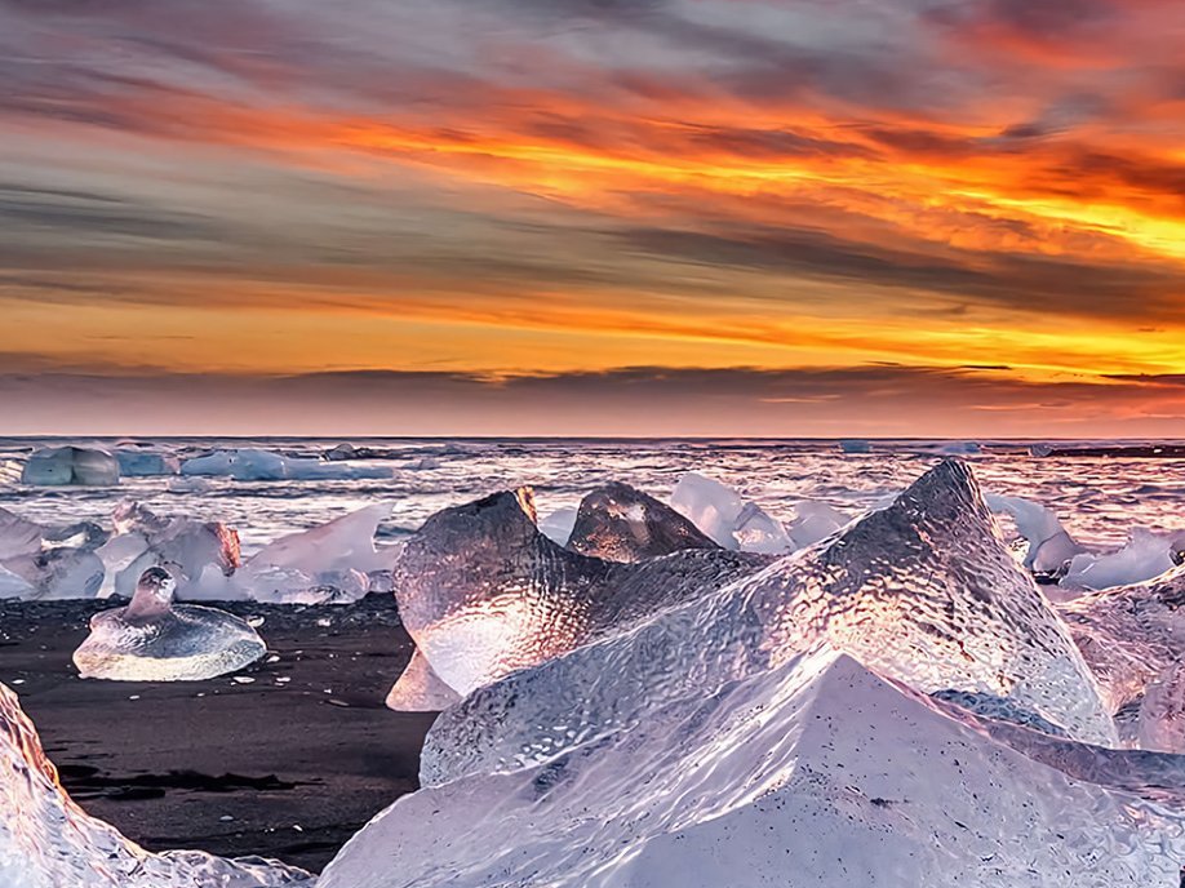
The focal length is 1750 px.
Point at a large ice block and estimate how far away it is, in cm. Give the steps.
Position in the image: (795, 609)
Edges: (439, 715), (1035, 587)
Size in the image = √((1035 - 439)² + (715 - 587)²) = 610 px
Actual size ≈ 93.6 cm
Depth = focal length · actual size / size in the image = 1750 · 93.6 / 610 = 268.5 cm
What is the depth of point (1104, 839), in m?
1.844
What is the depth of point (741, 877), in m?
1.778
